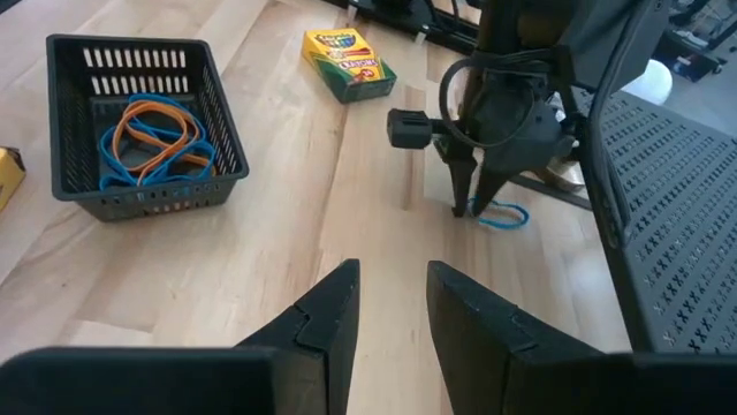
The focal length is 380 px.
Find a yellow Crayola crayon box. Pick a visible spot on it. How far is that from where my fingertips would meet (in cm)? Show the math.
Where the fingertips would meet: pixel (402, 273), depth ~ 10.9 cm
Yellow Crayola crayon box: pixel (359, 78), depth ~ 41.1 cm
Ahead = object depth - fingertip depth = 41.1 - 10.9 = 30.2 cm
Right of the fingertips ~ -1.7 cm
Down from the fingertips ~ -16.2 cm
Total distance = sqrt(ahead**2 + right**2 + down**2) = sqrt(30.2**2 + (-1.7)**2 + (-16.2)**2) = 34.3 cm
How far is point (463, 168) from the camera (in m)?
0.346
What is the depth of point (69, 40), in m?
0.281
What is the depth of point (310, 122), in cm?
38.9
